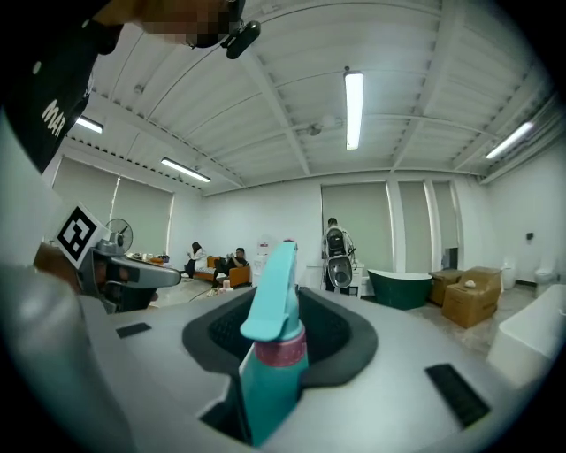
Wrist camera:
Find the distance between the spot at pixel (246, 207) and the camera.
The depth is 369.6 centimetres.
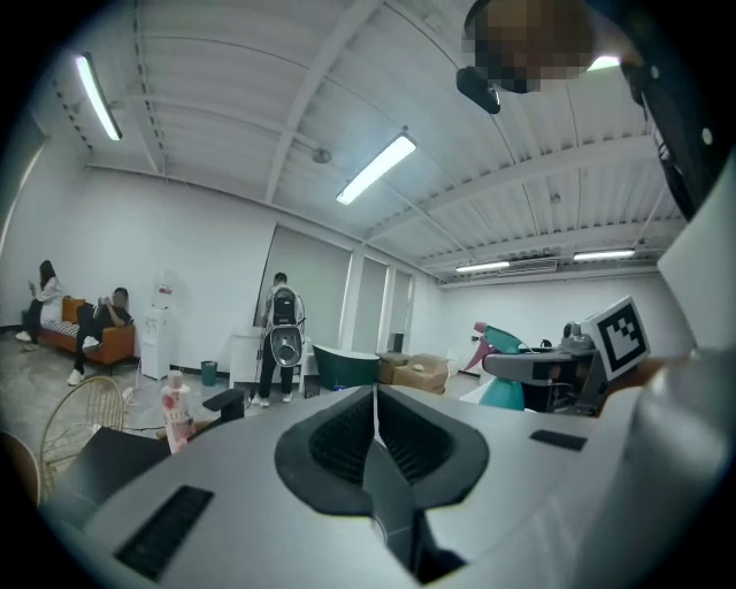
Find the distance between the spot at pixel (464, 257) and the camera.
The depth is 334.3 centimetres.
